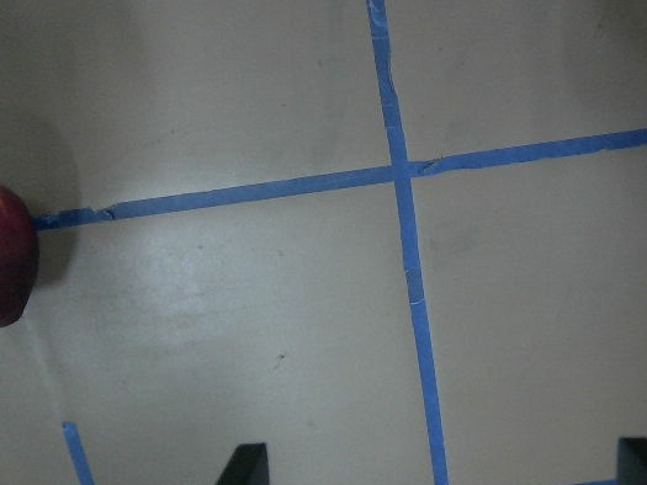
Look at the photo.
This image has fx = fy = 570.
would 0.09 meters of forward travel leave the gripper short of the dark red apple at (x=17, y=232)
yes
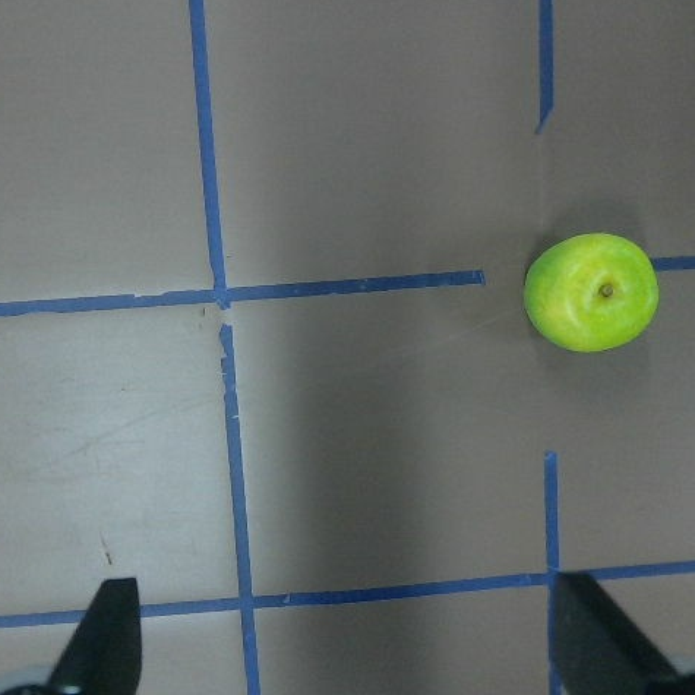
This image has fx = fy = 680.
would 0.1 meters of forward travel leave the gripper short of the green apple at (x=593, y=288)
yes
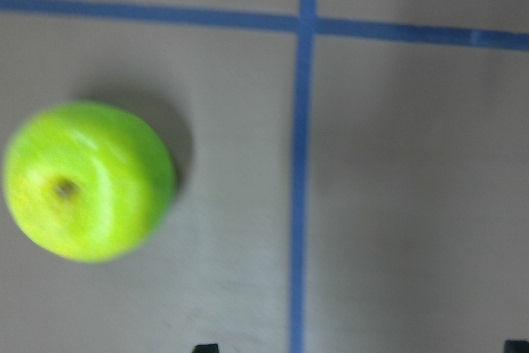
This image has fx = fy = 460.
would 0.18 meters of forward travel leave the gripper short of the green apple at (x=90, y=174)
no
